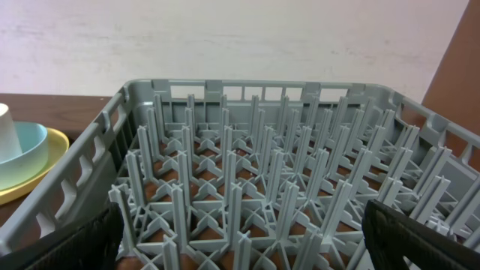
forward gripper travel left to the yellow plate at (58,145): 268 millimeters
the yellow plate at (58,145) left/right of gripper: left
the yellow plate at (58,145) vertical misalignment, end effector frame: down: 104 millimeters
